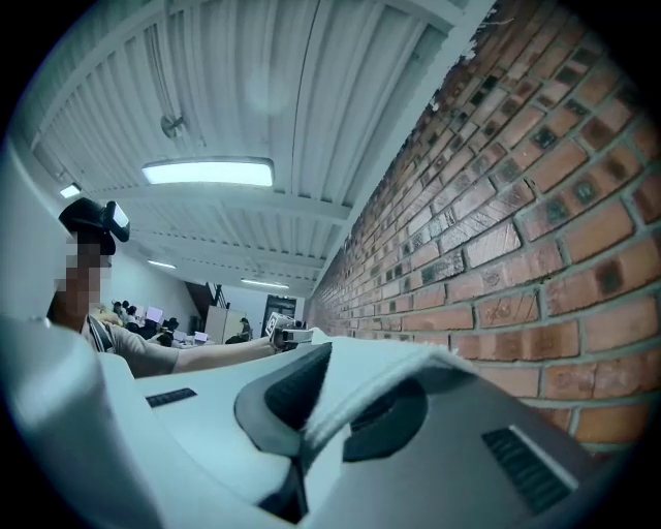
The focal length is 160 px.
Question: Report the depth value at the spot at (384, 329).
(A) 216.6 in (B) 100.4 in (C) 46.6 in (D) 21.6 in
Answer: (D)

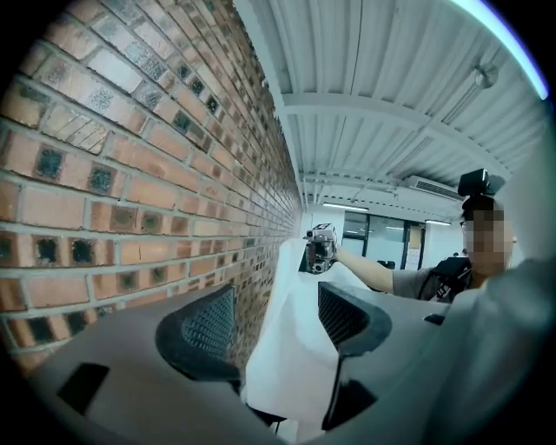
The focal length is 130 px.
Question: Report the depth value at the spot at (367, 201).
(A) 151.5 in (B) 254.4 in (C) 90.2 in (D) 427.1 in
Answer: (A)

